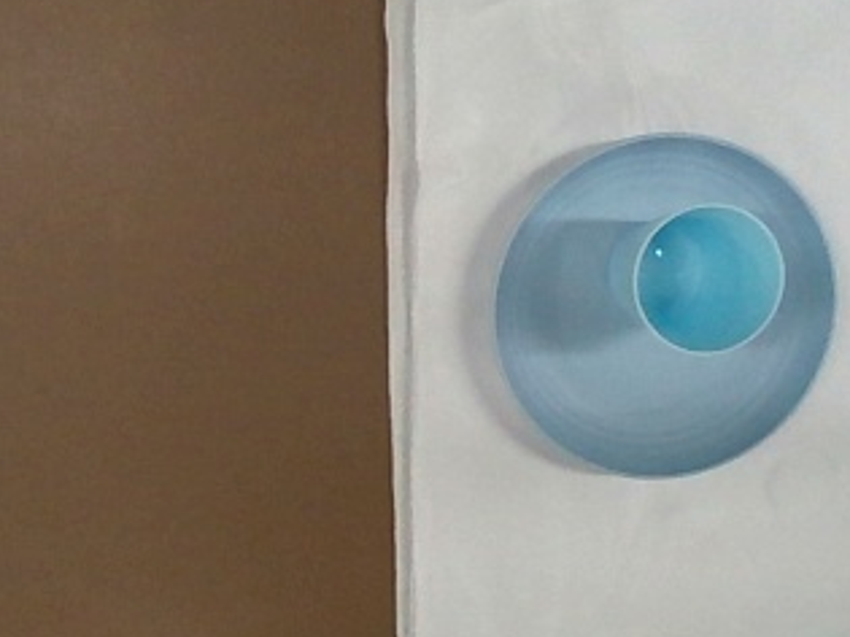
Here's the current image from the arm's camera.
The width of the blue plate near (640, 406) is 0.19 m.
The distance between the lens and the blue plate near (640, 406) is 0.62 m.
